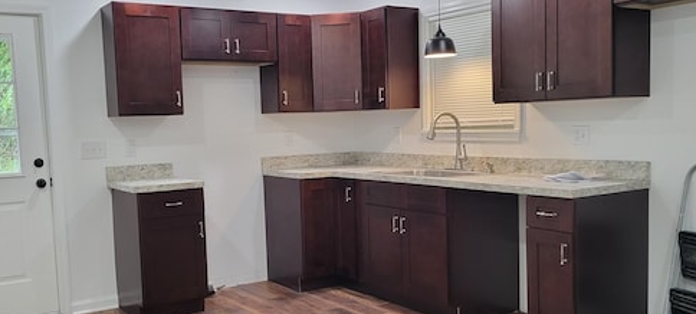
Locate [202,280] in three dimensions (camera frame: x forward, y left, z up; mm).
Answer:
(4328, 942, -794)

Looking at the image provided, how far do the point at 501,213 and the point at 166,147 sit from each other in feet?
7.58

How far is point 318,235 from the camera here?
15.8ft

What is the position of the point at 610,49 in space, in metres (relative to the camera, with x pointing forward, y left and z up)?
(3.28, -1.25, 0.51)

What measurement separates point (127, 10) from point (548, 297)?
3001 mm

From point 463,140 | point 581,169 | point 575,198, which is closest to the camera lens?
point 575,198

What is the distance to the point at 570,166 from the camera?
12.8 ft

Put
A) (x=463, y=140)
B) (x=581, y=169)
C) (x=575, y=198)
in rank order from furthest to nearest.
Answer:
(x=463, y=140) > (x=581, y=169) > (x=575, y=198)

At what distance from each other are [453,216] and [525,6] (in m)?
1.23

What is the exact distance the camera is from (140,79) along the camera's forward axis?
429cm

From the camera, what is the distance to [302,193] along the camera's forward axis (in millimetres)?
4747

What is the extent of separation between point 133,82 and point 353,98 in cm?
155

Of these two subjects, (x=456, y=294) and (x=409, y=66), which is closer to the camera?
(x=456, y=294)

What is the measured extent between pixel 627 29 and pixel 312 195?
2.33 m

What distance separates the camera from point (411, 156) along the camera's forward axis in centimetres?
503

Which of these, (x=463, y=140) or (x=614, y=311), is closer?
(x=614, y=311)

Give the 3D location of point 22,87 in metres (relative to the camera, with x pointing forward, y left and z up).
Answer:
(4.16, 2.02, 0.43)

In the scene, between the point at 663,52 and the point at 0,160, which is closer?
the point at 663,52

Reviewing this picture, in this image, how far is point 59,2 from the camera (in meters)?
4.27

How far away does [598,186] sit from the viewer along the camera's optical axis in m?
3.31

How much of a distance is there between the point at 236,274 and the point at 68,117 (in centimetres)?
168

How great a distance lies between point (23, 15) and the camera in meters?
4.17

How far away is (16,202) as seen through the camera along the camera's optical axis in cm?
417
